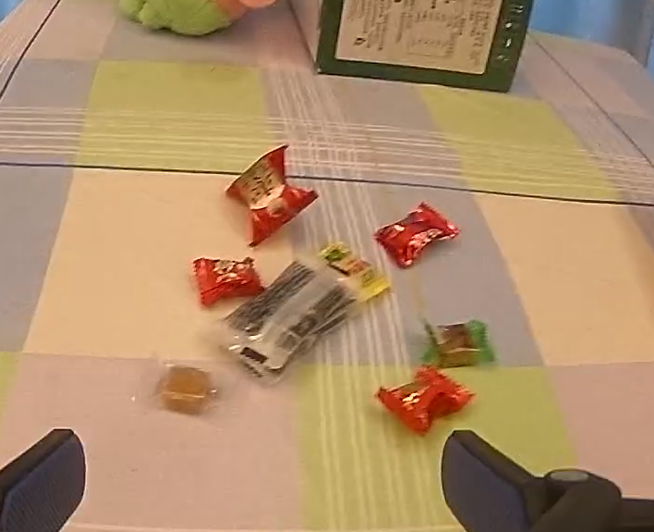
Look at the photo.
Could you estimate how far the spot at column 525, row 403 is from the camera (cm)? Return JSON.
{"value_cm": 36.9}
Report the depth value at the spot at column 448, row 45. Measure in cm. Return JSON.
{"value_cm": 63.2}
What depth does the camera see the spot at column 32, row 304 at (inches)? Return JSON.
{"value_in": 14.2}
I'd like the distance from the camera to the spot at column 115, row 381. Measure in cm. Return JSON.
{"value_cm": 33.3}
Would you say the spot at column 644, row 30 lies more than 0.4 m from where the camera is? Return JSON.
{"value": true}
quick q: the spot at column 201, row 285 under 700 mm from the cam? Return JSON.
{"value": true}
